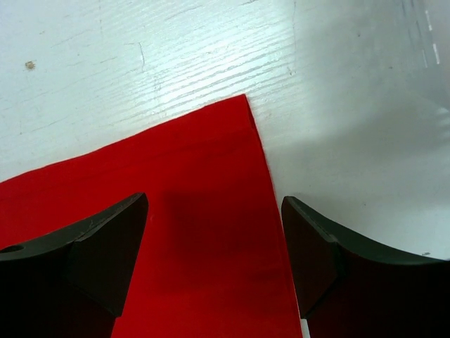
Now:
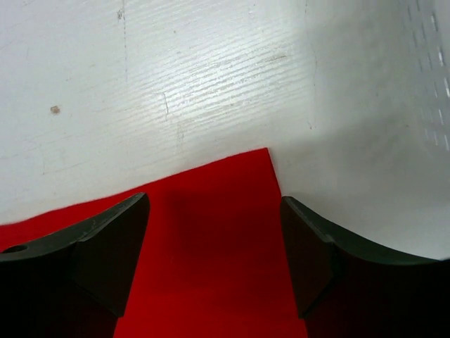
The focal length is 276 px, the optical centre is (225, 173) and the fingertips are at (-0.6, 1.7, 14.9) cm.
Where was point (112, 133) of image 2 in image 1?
[89, 89]
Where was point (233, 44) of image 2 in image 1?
out of view
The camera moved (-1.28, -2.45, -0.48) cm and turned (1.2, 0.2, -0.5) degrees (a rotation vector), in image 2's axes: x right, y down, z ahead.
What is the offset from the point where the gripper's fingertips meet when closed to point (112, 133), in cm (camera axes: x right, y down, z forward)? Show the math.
Match in image 1: (89, 89)
Lens distortion: small
Without the rotation = (89, 89) rotated by (-1.2, -0.2, 0.5) degrees = (89, 94)
Disparity in y = 94 − 133 = -39 px
Pixels from centre = 94 − 173 = -79 px
Depth = (focal length × move down − pixels from centre × move ahead) / disparity = (276 × (-2.45) − (-79) × (-0.48)) / (-39) = (-676.2 − 37.92) / (-39) = -714.12 / (-39) = 18.3 cm
Right of the camera = (x − centre x) × depth / focal length = (112 − 225) × 18.3 / 276 = -7.5 cm
Down from the camera = (y − centre y) × depth / focal length = (133 − 173) × 18.3 / 276 = -2.7 cm
Offset = (right, down, depth) − fingertips = (-7.5, -2.7, 18.3) − (-0.6, 1.7, 14.9) = (-6.9, -4.4, 3.4) cm
Between the fingers? no
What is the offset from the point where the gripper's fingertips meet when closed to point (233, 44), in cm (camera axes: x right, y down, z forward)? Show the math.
Match in image 1: out of view, so can't triangulate
Depth ≈ 15.7 cm
Right of the camera = (x − centre x) × depth / focal length = (233 − 225) × 15.7 / 276 = 0.5 cm
Down from the camera = (y − centre y) × depth / focal length = (44 − 173) × 15.7 / 276 = -7.3 cm
Offset = (right, down, depth) − fingertips = (0.5, -7.3, 15.7) − (-0.6, 1.7, 14.9) = (1.1, -9.0, 0.8) cm
Between the fingers? no
